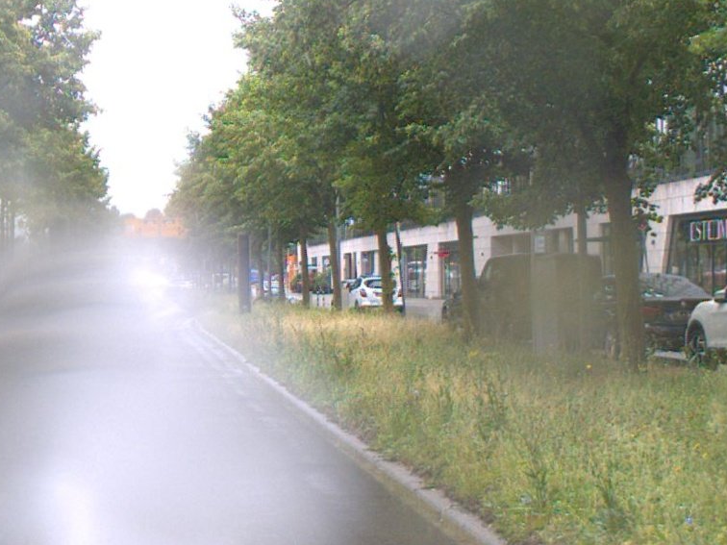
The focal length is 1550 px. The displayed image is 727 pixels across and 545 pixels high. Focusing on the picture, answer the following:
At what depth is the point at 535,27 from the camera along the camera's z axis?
20487mm

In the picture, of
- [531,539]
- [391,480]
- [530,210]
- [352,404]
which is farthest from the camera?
[530,210]

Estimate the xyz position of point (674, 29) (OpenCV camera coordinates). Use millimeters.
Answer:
(3348, -2518, 17441)

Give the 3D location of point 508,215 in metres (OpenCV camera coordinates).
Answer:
(2.16, -0.82, 23.98)

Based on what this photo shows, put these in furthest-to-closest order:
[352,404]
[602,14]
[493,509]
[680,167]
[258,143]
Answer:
[258,143]
[680,167]
[602,14]
[352,404]
[493,509]

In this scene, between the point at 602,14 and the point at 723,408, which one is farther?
the point at 602,14

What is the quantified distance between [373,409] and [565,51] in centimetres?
550

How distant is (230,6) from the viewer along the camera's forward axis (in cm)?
3090

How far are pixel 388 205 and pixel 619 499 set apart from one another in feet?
83.5

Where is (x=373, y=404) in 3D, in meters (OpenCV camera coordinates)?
(0.09, 1.30, 16.23)

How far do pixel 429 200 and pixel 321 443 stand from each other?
14.5 metres

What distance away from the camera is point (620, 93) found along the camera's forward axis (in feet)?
62.8

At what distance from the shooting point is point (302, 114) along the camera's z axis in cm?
2925

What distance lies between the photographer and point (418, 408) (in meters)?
14.2

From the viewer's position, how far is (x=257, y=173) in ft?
158

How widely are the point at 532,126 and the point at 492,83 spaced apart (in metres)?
3.45

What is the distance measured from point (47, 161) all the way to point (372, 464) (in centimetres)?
4405

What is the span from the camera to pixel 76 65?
39226 mm

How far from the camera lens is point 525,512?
30.3ft

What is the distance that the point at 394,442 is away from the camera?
44.4 ft

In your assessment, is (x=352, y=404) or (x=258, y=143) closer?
(x=352, y=404)

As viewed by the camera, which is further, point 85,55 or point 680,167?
point 85,55

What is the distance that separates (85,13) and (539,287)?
17305 mm
